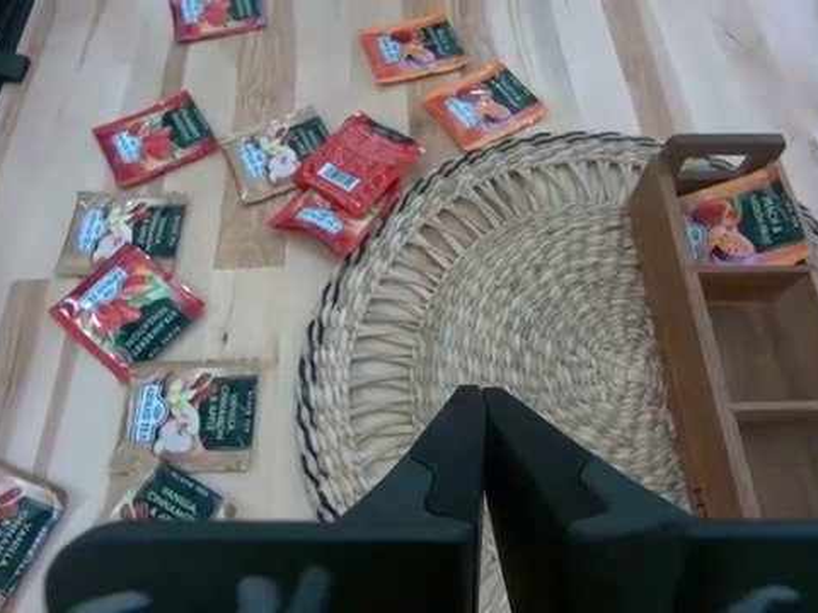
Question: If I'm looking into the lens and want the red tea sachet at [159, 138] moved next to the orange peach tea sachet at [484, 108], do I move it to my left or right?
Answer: left

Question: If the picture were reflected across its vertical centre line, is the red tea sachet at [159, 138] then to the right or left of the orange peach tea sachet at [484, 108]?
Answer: right

